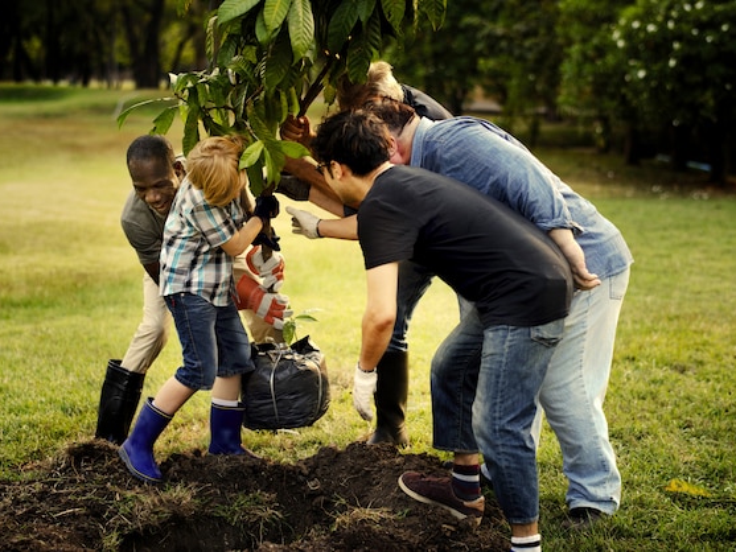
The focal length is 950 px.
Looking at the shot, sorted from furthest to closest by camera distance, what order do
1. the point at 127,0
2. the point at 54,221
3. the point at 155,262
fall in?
the point at 127,0 > the point at 54,221 > the point at 155,262

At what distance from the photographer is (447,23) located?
25287mm

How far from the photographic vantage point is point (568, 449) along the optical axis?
4.19 meters

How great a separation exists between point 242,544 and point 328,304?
4772 millimetres

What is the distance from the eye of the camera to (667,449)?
5.16 m

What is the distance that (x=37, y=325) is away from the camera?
7.91 meters

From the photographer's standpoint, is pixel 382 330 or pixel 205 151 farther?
pixel 205 151

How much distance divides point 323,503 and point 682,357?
362cm

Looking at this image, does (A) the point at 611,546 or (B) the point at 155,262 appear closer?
(A) the point at 611,546

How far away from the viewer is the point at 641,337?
7.55m

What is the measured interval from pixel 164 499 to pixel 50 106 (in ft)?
117

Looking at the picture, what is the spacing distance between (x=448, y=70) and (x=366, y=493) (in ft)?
72.3

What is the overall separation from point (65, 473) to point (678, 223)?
11092 mm

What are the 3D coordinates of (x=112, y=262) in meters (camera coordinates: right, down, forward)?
(-2.97, -0.16, 11.03)

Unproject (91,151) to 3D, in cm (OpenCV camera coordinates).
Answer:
(-725, -328, 2486)

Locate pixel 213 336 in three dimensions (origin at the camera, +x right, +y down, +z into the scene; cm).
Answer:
(-73, 29, 450)

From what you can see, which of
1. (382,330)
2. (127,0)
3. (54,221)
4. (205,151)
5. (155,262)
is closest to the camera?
(382,330)

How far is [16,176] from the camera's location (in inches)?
772

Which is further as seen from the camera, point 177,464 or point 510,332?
point 177,464

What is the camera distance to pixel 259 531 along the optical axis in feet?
13.5

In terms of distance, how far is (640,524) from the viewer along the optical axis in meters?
4.23

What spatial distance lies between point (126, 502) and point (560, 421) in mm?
1938

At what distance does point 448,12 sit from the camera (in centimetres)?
2485
